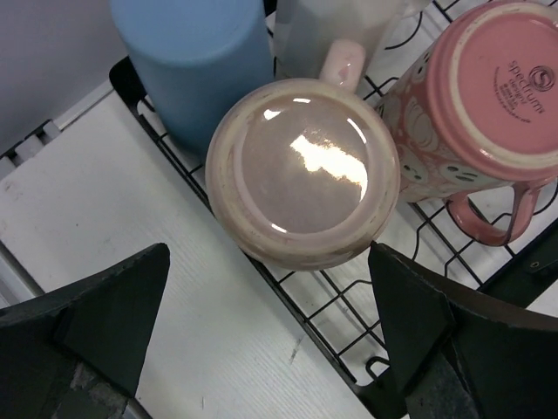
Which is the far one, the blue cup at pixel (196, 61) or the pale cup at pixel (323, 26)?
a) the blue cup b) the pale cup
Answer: b)
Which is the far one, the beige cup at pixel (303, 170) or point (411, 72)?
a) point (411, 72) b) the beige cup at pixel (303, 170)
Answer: a)
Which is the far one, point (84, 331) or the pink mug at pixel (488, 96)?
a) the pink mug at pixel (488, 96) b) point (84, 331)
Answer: a)
